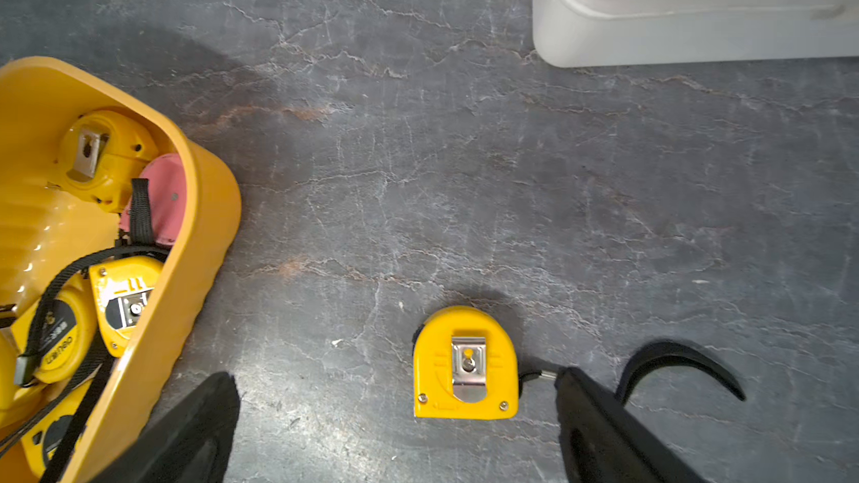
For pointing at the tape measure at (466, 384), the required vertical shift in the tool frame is down.
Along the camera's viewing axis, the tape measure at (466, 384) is 189 millimetres out.
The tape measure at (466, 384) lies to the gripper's right.
